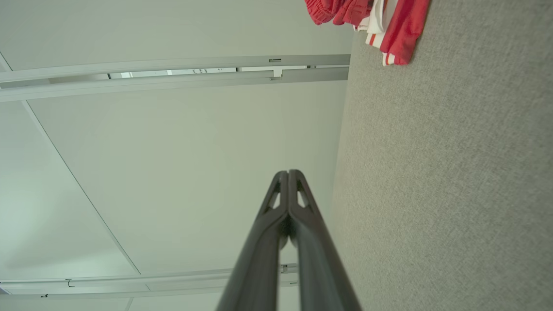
1. Could you work out the distance between the surface at 400,37 and the surface at 458,214? Roughly is fine. Reply in plain English.
I get 0.15 meters.
2. Judging from the image, how far is the surface at 52,42 from the surface at 463,242? Roughly is fine. Reply in plain English.
approx 0.94 meters
3. Find the real distance, not the image one, between the surface at 191,155 and the surface at 384,164. Roughly is fine. Reply in plain English.
0.69 meters or so.
4. If I'm looking through this camera, how far away is the surface at 400,37? Roughly is fine. Reply in plain English.
It's roughly 0.21 meters from the lens.
5. In this picture, how far from the camera is the surface at 52,42? Roughly is fine. Reply in plain English.
Somewhere near 0.62 meters.
